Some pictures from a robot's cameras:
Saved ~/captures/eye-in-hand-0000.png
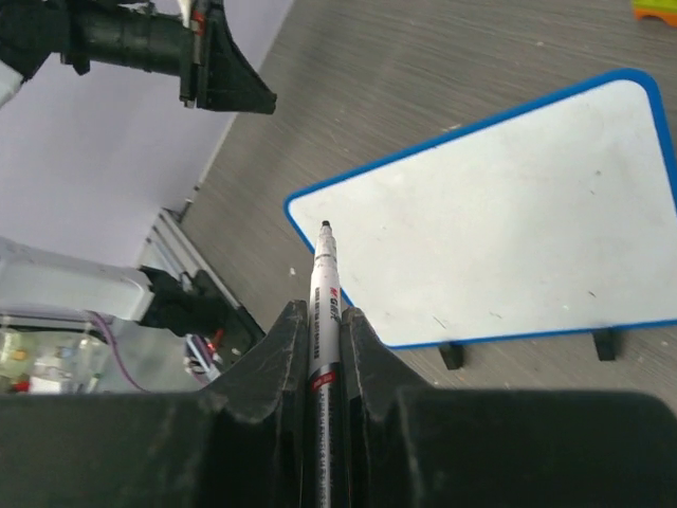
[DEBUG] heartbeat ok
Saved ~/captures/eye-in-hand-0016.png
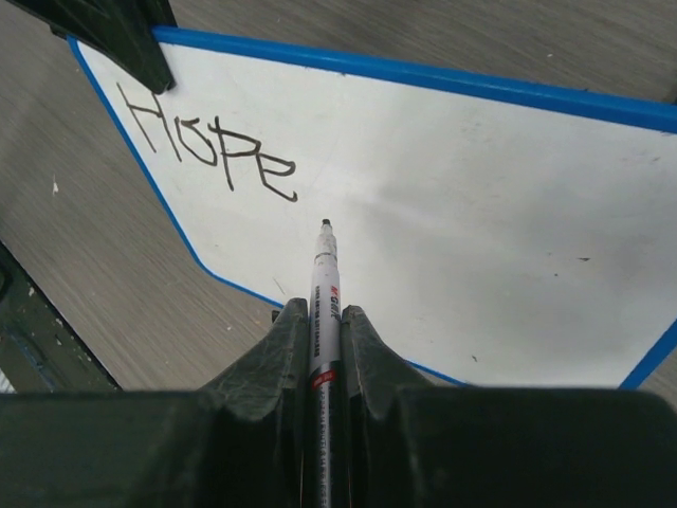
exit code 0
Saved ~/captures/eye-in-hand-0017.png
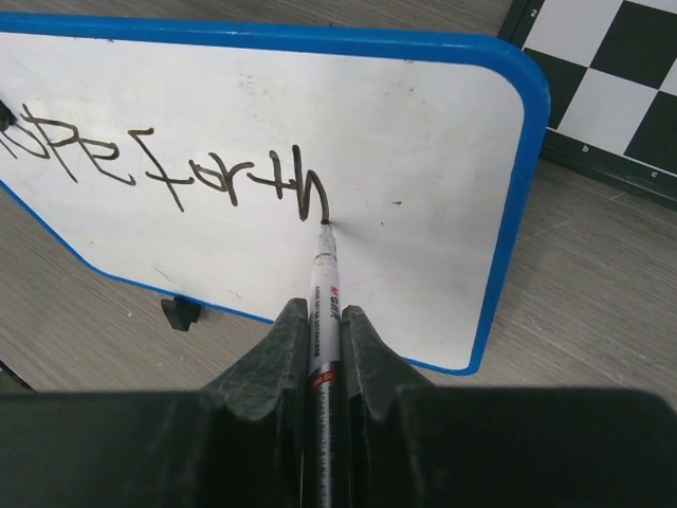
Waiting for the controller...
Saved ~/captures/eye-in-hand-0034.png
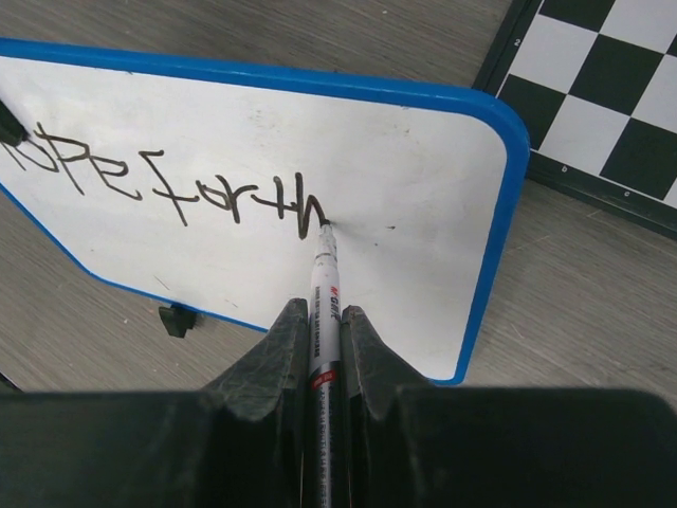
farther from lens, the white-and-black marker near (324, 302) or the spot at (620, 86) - the spot at (620, 86)
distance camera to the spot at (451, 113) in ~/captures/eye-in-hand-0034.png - 14 cm
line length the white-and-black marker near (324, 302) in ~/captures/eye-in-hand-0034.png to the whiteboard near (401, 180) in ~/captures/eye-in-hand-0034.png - 6 cm
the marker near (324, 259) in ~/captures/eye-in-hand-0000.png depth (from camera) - 17 cm
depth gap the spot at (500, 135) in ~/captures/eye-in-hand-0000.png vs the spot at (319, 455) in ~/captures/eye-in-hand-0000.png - 21 cm
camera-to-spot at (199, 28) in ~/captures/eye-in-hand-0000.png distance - 44 cm
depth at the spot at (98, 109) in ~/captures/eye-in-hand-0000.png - 77 cm
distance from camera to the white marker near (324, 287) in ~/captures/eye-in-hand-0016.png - 15 cm
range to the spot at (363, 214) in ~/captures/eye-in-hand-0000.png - 40 cm
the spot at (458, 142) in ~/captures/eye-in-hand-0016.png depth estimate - 16 cm
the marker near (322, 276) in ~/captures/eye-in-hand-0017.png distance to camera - 15 cm
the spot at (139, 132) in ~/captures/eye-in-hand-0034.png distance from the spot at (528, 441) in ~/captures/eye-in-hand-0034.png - 20 cm
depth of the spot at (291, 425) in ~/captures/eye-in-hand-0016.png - 8 cm
